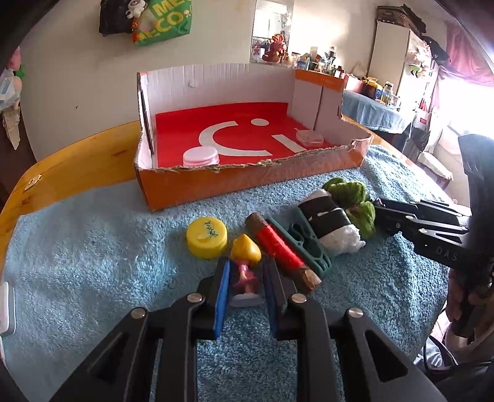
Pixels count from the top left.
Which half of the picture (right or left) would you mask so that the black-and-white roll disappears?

right

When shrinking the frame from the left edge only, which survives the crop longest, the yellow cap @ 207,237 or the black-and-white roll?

the black-and-white roll

